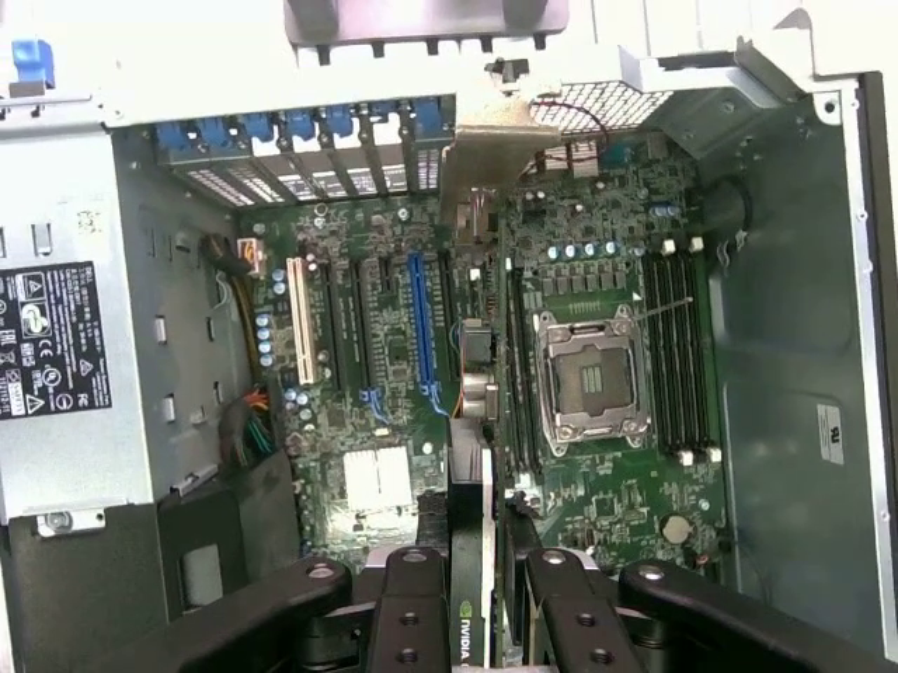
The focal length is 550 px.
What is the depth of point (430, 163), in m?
0.321
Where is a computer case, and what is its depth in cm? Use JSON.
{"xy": [787, 281], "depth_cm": 30.4}
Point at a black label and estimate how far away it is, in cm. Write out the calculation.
Location: (48, 337)
Opposite edges: (41, 267), (56, 414)
Span in the image = √((56 − 41)² + (414 − 267)²) = 148 px
Physical span ≈ 6.4 cm
Distance = focal length × physical span / span in the image = 550 × 6.4 / 148 = 23.8 cm
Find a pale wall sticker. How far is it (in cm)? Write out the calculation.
Location: (827, 436)
Opposite edges: (828, 406), (832, 463)
Span in the image = √((832 − 828)² + (463 − 406)²) = 57 px
Physical span ≈ 3.0 cm
Distance = focal length × physical span / span in the image = 550 × 3.0 / 57 = 28.9 cm
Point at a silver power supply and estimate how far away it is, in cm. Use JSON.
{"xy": [98, 195], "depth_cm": 23.7}
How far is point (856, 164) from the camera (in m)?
0.246
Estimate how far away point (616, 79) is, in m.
0.240
